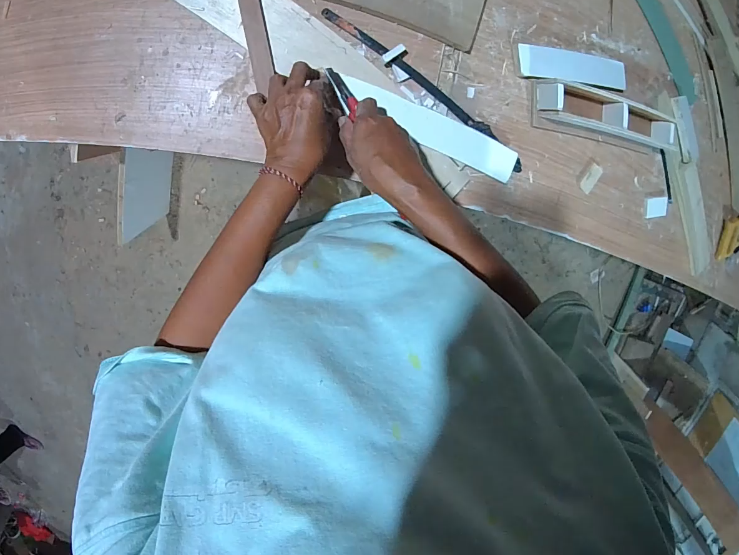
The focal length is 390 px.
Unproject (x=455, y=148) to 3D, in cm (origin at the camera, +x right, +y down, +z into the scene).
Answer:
(10.9, -15.7, 44.6)

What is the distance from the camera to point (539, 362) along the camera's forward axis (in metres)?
0.228

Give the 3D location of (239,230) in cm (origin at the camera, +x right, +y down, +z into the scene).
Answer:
(-11.1, -4.1, 31.6)

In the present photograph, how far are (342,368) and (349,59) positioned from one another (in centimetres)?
35.1

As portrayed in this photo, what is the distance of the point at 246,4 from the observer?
34.3 centimetres

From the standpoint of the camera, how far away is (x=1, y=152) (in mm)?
942

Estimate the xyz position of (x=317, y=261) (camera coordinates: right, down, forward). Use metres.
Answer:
(-0.038, -0.012, 0.285)

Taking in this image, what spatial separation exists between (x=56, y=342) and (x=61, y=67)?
148.8 cm

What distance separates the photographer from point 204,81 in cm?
39.4

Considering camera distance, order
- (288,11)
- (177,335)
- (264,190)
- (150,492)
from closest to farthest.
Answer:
(150,492), (177,335), (264,190), (288,11)

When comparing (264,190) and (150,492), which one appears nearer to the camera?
(150,492)

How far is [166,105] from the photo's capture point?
395 mm

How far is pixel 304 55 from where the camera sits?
0.383m

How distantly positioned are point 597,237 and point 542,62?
29.0 centimetres

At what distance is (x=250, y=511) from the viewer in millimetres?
155

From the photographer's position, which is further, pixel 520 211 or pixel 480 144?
pixel 520 211

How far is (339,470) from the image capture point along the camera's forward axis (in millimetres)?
180

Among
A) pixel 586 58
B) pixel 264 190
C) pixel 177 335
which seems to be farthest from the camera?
pixel 586 58

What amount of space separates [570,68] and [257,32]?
414 mm

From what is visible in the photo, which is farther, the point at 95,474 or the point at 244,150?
the point at 244,150

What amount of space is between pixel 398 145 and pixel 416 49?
0.178 meters

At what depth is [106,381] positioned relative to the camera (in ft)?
0.780

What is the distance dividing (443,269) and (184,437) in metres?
0.209
